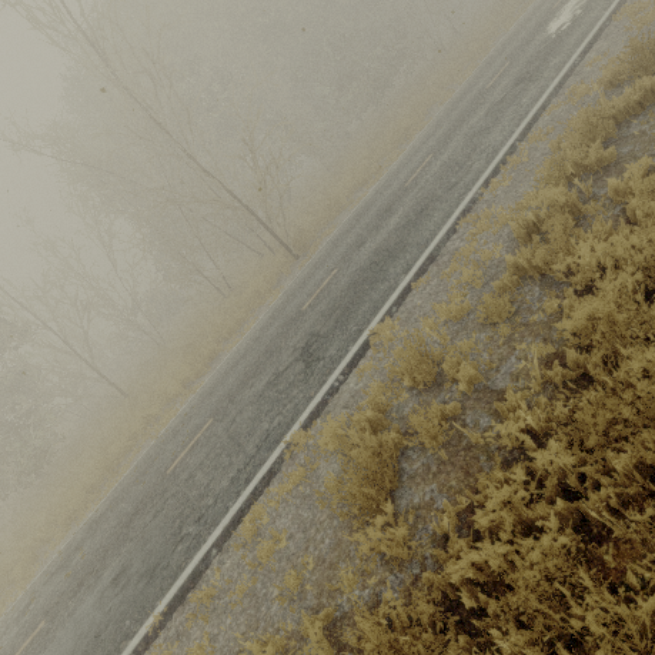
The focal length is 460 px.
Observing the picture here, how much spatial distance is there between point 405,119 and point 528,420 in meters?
20.1

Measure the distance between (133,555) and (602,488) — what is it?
25.9ft

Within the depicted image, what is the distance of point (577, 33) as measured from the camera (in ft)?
41.0

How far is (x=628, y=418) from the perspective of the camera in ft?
11.8

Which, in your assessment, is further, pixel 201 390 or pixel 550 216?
pixel 201 390

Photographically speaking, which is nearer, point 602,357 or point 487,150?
point 602,357

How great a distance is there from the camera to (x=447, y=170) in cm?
1169

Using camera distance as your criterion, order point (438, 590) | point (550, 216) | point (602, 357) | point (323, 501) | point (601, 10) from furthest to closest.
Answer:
point (601, 10)
point (550, 216)
point (323, 501)
point (602, 357)
point (438, 590)

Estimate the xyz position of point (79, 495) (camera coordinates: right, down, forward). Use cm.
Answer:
(-770, 522, 1399)

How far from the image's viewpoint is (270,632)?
4.94 m

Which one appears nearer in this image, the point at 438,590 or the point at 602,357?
the point at 438,590

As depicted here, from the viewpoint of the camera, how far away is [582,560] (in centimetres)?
335

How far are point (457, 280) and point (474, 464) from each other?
3.65 metres

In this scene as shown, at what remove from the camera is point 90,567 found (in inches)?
365

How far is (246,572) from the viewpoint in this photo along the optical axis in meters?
6.00

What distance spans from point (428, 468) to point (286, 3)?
3104 cm

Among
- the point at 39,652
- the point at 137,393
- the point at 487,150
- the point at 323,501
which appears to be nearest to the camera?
the point at 323,501

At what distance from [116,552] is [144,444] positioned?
234 inches

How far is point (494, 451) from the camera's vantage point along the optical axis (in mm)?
4689

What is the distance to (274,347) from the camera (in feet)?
36.6

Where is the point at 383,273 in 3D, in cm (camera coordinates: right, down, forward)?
(118, -115, 974)

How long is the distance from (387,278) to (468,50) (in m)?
22.0
